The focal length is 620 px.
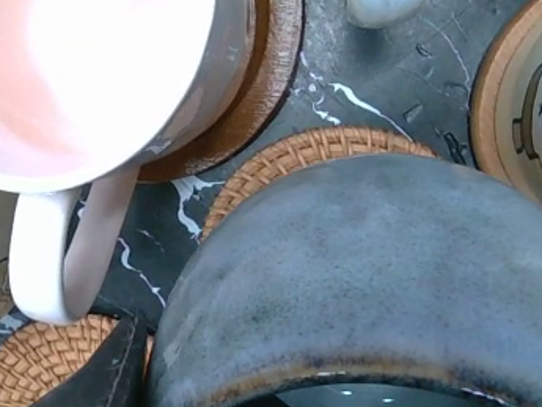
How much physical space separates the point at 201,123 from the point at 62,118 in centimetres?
3.9

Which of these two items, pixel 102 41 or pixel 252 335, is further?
pixel 102 41

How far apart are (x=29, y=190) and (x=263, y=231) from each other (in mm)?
58

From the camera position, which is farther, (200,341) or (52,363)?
(52,363)

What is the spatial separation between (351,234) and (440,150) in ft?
0.420

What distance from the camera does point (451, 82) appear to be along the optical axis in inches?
8.51

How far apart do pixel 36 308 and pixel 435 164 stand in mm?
100

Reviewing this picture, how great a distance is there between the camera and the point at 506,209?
113 millimetres

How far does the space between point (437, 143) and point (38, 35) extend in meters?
0.134

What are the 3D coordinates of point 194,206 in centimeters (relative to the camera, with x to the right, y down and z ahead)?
(-2.9, 0.1, 23.0)

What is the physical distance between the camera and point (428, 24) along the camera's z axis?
0.214 meters

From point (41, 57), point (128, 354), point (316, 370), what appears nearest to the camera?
point (316, 370)

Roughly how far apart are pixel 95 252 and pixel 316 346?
113 millimetres

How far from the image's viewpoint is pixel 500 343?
86 millimetres

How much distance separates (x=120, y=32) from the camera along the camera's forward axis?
0.680 ft

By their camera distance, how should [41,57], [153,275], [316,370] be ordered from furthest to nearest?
1. [153,275]
2. [41,57]
3. [316,370]

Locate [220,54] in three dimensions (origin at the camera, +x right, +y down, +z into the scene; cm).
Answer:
(-1.2, -3.4, 14.3)

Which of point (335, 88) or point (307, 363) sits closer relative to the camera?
point (307, 363)

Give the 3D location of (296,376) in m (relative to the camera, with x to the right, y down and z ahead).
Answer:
(0.003, 0.023, 0.083)

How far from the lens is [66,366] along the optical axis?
0.240 meters

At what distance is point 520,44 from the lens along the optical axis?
0.666ft

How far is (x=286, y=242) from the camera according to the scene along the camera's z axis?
0.342 ft

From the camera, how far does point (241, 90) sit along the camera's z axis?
211 mm
